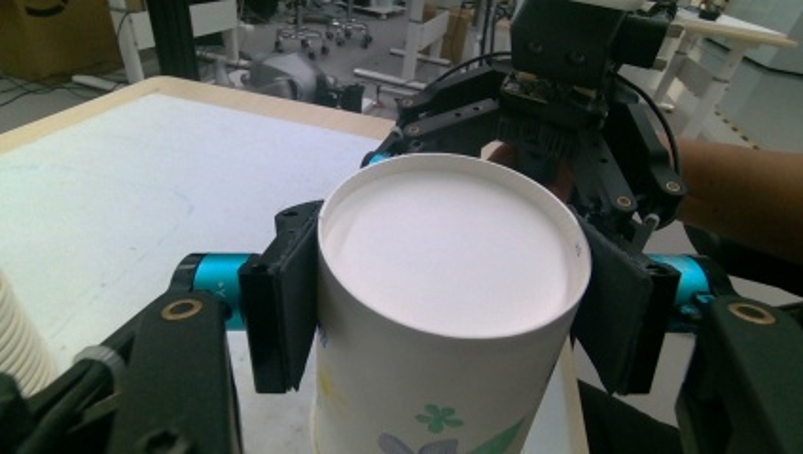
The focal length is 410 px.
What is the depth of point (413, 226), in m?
0.093
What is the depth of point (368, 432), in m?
0.090
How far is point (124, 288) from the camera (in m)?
0.271
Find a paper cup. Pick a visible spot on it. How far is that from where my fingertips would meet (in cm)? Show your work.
Where the fingertips would meet: at (436, 253), depth ≈ 11.4 cm
Paper cup: at (455, 263), depth ≈ 8.7 cm
Forward = object depth - fingertip depth = 8.7 - 11.4 = -2.7 cm
Right of the fingertips ≈ 0.2 cm
Down from the fingertips ≈ 0.0 cm
Total distance = √(forward² + right² + down²) = √((-2.7)² + 0.2² + 0.0²) = 2.7 cm
